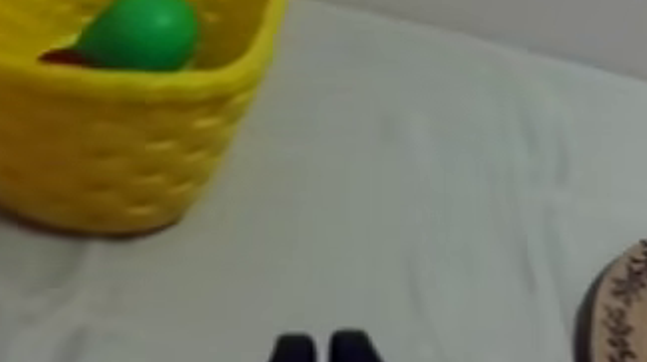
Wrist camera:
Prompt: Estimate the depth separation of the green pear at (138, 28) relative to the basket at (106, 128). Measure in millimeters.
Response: 100 millimeters

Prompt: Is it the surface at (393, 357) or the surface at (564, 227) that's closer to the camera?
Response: The surface at (393, 357)

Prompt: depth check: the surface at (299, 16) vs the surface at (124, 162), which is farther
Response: The surface at (299, 16)

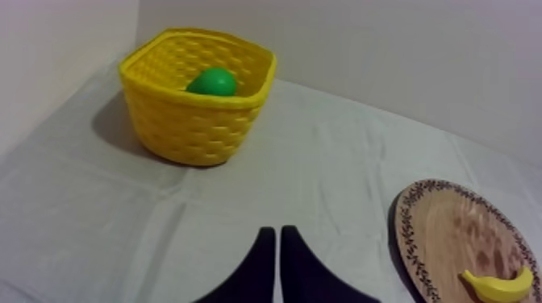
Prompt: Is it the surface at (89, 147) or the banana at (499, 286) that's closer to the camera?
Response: The banana at (499, 286)

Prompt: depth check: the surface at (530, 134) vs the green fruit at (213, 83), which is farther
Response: The surface at (530, 134)

